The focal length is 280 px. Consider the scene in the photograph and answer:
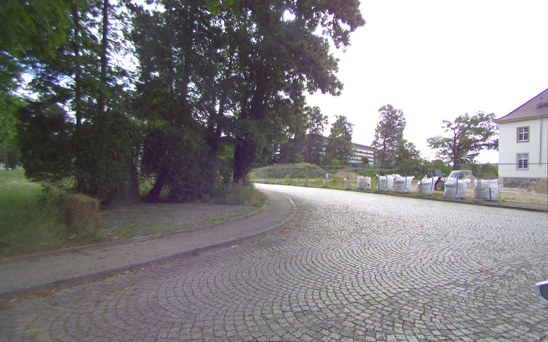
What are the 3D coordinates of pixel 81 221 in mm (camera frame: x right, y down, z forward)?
(-4225, 1016, 6097)

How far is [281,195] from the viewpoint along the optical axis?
16.8m

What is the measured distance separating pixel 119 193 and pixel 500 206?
1588 centimetres

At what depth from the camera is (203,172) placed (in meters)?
13.5

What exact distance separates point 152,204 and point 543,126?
51259mm

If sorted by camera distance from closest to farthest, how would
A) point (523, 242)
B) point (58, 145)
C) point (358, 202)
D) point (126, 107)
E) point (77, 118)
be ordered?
1. point (523, 242)
2. point (58, 145)
3. point (77, 118)
4. point (126, 107)
5. point (358, 202)

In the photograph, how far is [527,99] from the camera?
43171 mm

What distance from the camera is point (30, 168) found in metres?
8.82

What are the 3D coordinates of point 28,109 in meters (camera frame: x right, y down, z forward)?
(-8.25, -2.04, 9.35)

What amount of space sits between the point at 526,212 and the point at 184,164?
13.6 metres

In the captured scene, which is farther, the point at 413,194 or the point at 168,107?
the point at 413,194

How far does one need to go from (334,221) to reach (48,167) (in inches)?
362

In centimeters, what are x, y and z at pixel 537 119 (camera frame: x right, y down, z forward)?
(3695, -731, 3967)

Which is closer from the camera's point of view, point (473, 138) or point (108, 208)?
point (108, 208)

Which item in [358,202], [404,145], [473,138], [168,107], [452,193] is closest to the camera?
[168,107]

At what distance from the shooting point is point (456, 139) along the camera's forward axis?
73.9 m

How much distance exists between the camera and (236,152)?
68.0 ft

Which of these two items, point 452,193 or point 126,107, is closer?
point 126,107

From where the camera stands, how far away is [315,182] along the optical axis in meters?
29.8

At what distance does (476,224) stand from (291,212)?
18.8 feet

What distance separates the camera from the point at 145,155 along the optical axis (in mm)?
12523

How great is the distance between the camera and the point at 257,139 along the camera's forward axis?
586 inches

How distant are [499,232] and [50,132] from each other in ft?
42.6
